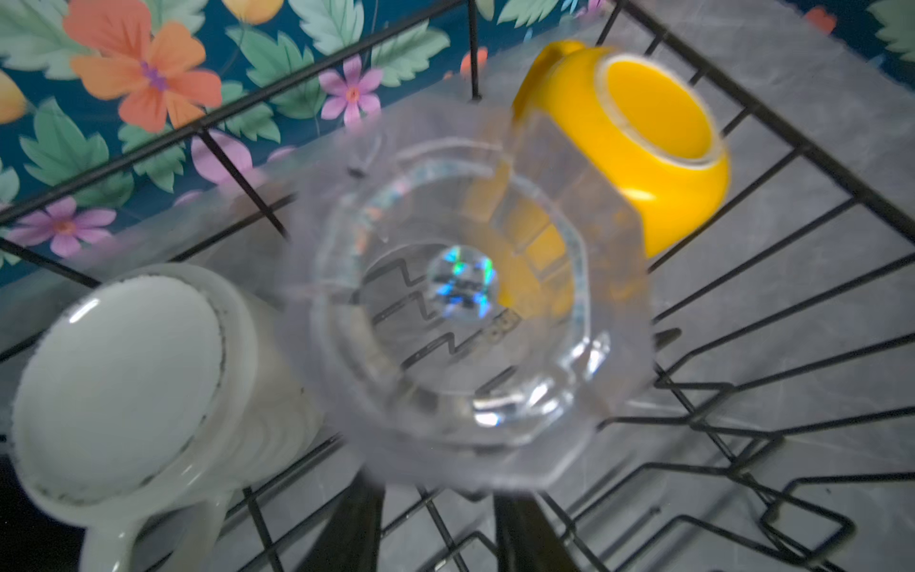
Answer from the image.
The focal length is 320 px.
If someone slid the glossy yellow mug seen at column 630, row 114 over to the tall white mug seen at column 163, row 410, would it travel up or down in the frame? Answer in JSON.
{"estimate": "down"}
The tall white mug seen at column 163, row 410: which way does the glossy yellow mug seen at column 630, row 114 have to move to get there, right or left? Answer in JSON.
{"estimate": "left"}
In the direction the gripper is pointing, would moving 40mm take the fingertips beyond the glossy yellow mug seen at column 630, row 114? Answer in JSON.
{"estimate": false}
